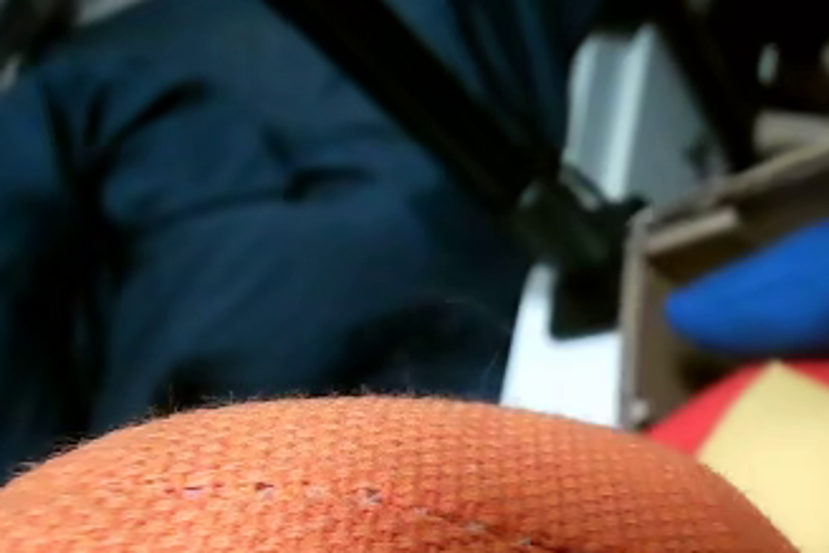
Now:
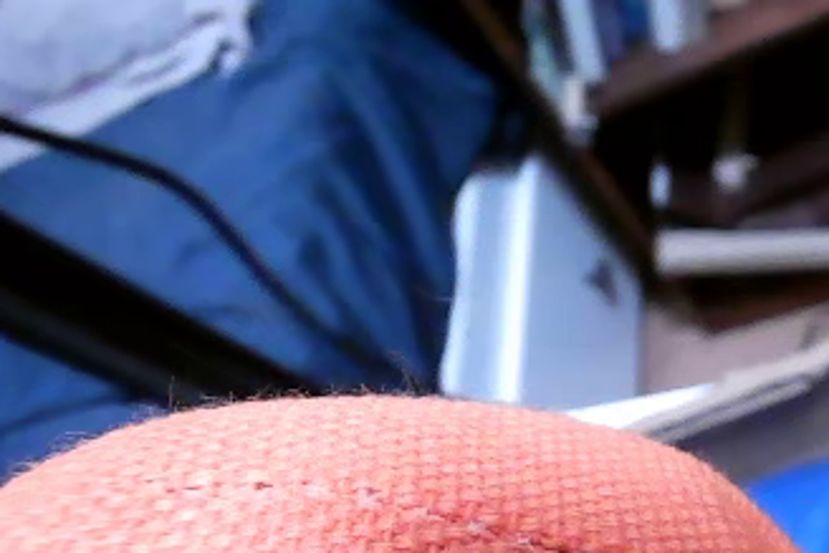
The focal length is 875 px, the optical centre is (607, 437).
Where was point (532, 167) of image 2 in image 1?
[645, 37]
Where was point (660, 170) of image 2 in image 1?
[770, 52]
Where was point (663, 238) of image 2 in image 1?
[763, 117]
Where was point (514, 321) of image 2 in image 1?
[616, 178]
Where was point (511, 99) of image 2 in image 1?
out of view
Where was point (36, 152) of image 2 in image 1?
out of view
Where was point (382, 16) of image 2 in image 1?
out of view
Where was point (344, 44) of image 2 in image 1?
out of view
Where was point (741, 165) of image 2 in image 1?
out of view
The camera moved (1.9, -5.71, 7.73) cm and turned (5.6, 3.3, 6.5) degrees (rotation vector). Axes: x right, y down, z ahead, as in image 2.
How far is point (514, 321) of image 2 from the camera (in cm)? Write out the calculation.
In image 1: (616, 178)
Lens distortion: small
With the camera's turn undone = (616, 178) rotated by (-5.6, -3.3, -6.5) degrees = (542, 272)
Parallax in y = 272 - 321 = -49 px
Pixels from centre = 272 - 437 = -165 px
Depth = (focal length * move down - pixels from centre * move ahead) / parallax = (875 * (-5.71) - (-165) * 7.73) / (-49) = (-4996.25 - (-1275.45)) / (-49) = -3720.8 / (-49) = 75.9 cm
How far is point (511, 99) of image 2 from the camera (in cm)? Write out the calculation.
In image 1: out of view, so can't triangulate
Depth by eye ≈ 84.3 cm
